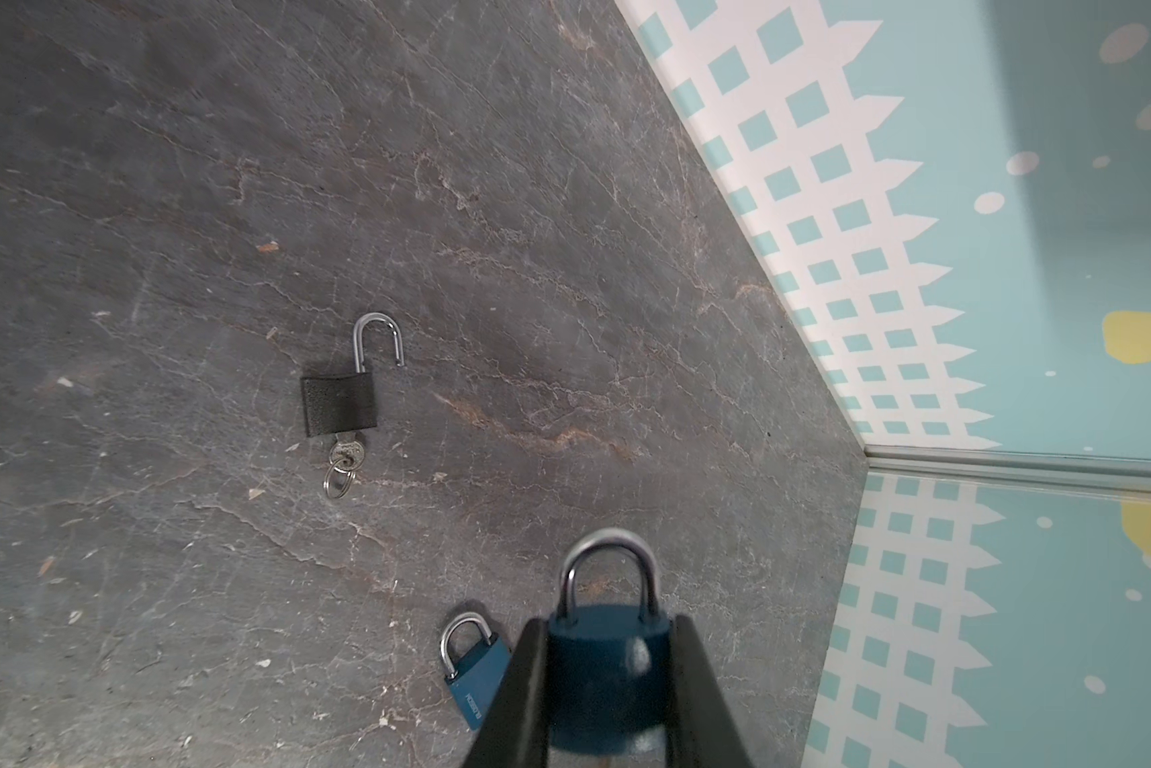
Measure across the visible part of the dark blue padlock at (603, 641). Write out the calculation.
Physical size ~ 2.3 cm
Edge pixels: (548, 640), (669, 643)
Size in the image = sqrt((669 - 548)**2 + (643 - 640)**2) = 121 px
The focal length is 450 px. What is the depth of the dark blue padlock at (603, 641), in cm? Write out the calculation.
Depth = focal length * physical size / size in the image = 450 * 2.3 / 121 = 8.6 cm
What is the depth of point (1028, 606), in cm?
53.9
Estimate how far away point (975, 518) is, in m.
0.63
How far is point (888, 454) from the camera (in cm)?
72.2
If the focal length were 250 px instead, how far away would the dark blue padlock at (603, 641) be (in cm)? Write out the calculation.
Depth = focal length * physical size / size in the image = 250 * 2.3 / 121 = 4.8 cm
